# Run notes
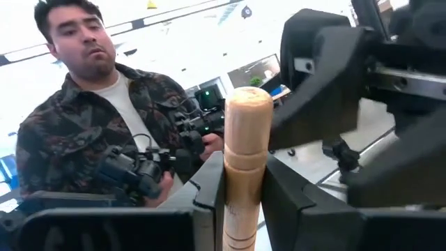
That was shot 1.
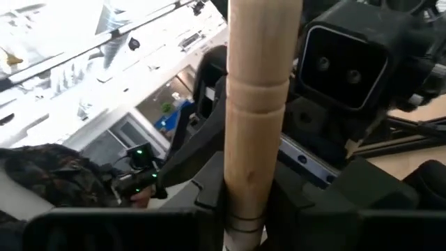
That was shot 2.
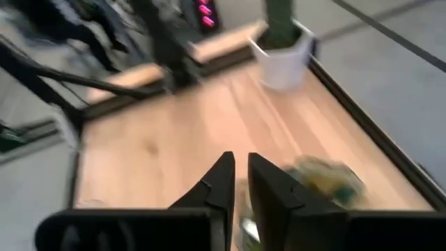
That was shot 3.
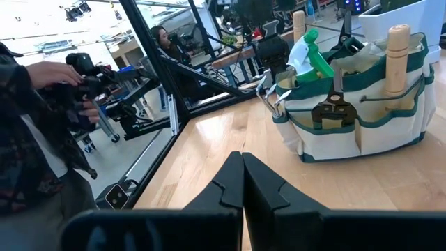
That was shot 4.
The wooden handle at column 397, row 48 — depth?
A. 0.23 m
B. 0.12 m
A

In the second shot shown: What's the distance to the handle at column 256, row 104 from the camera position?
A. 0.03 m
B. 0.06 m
B

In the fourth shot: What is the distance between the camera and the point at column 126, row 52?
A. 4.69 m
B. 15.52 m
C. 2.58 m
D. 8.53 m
A

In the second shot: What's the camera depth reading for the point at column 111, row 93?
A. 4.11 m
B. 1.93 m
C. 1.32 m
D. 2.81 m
A

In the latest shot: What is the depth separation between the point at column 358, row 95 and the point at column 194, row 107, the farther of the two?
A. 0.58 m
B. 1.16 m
A

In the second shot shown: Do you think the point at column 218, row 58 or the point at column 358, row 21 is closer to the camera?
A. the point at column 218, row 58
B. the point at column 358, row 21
B

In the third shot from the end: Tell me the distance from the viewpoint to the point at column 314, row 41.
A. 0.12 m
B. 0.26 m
A

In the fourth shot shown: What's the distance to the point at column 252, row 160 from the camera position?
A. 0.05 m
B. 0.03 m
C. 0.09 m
C

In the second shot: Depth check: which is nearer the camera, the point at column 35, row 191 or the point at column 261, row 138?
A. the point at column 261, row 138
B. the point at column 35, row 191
A

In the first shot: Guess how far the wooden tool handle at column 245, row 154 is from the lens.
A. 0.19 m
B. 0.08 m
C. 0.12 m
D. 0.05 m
B

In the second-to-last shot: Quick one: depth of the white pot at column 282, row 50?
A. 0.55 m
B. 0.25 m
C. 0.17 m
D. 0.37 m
A

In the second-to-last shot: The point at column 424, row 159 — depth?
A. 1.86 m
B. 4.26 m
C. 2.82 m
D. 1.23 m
D

